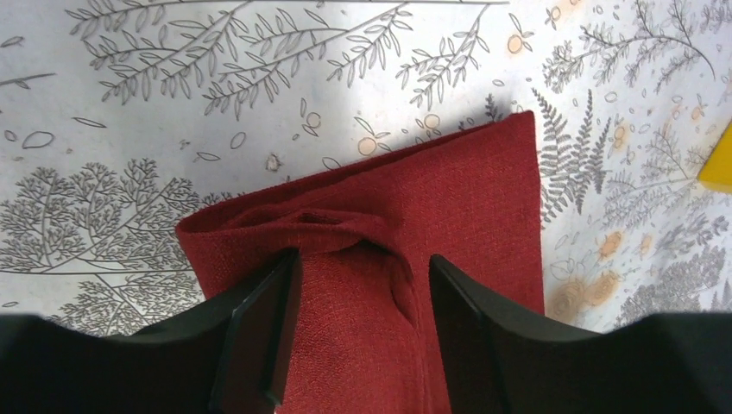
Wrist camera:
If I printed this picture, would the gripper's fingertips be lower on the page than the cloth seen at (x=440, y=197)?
yes
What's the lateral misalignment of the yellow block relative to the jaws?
26.4 centimeters to the right
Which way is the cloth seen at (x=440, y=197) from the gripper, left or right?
right
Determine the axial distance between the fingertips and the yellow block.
11.7 centimeters
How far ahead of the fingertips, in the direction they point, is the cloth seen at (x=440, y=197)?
3.5 centimeters
